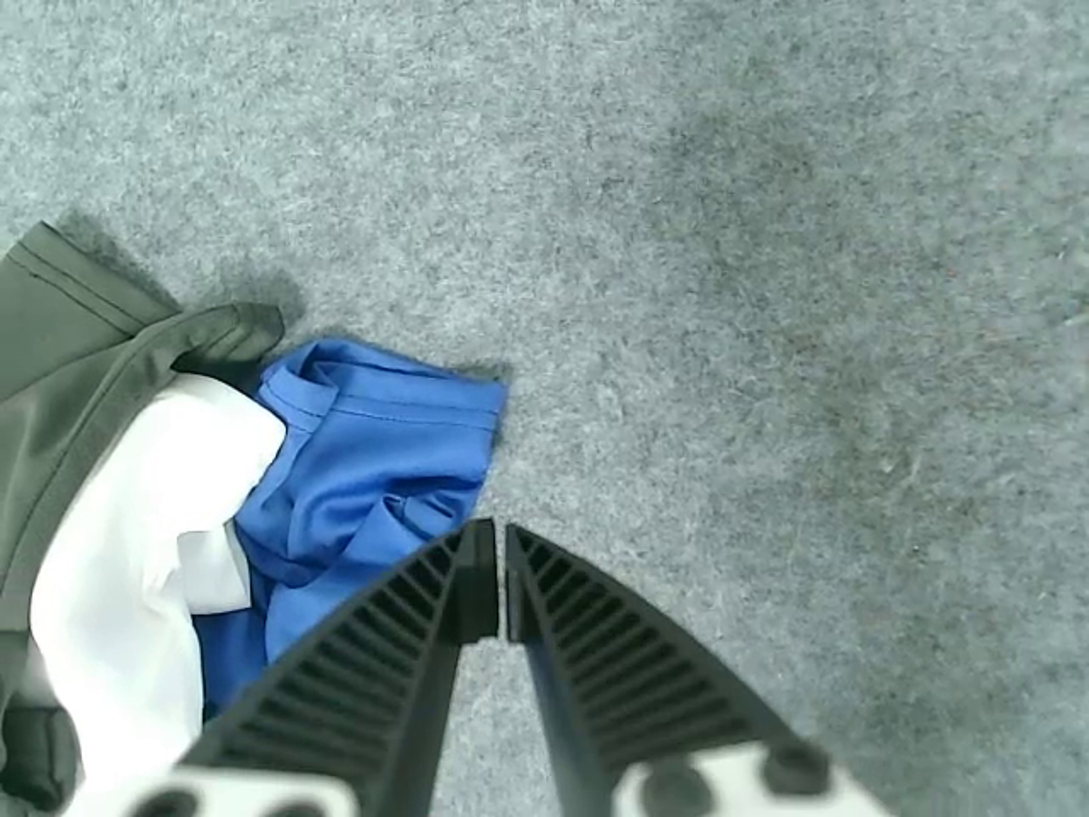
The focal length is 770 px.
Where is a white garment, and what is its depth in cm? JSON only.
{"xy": [145, 554], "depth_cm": 24.3}
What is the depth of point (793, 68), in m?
0.271
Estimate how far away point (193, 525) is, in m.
0.257
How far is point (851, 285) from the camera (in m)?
0.268
